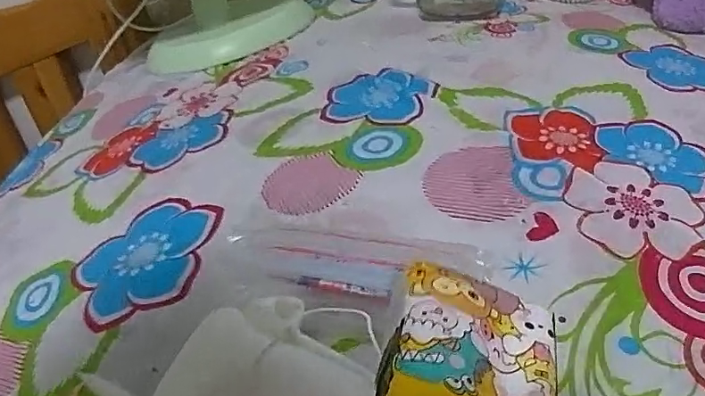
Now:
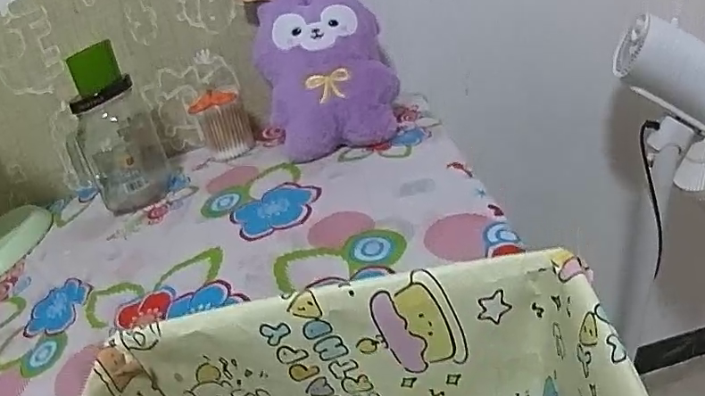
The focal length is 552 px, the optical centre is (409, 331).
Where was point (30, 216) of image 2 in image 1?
[285, 3]
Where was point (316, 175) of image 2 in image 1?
[703, 49]
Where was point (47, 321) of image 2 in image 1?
[367, 109]
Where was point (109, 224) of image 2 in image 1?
[422, 26]
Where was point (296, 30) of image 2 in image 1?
out of view
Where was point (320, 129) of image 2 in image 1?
out of view
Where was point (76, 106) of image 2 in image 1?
out of view
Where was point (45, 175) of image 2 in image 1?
out of view
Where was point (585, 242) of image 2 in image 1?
out of view
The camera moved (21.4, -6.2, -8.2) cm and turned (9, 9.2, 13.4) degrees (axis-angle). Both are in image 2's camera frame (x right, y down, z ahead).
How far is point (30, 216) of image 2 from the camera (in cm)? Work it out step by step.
In image 1: (285, 3)
Lens distortion: too large to triangulate
Depth by eye ≈ 55.2 cm
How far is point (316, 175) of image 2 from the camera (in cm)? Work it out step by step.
In image 1: (703, 49)
Lens distortion: too large to triangulate
Depth by eye ≈ 50.7 cm
